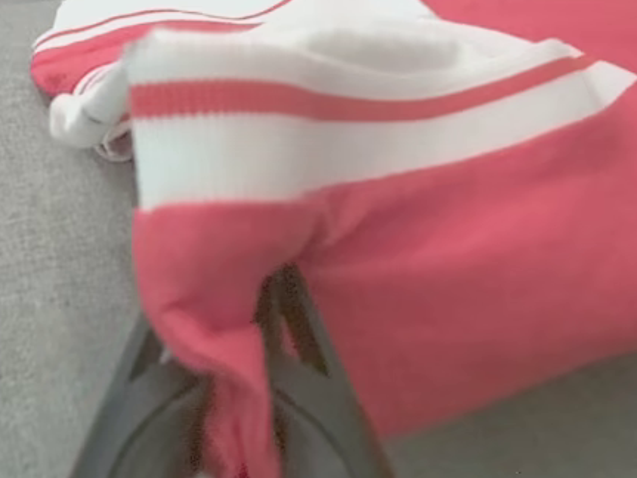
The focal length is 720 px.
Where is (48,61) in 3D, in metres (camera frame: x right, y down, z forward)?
(-0.096, -0.063, 0.244)

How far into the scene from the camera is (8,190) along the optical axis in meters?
0.206

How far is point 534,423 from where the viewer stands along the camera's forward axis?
6.85 inches

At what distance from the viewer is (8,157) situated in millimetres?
218

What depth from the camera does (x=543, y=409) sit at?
0.177 metres

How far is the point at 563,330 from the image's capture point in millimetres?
136

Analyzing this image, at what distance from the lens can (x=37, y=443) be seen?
15.1 cm

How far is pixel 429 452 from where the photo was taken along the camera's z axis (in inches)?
6.50

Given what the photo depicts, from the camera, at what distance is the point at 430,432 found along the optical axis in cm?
16.8

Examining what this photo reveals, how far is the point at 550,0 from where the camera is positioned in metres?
0.327
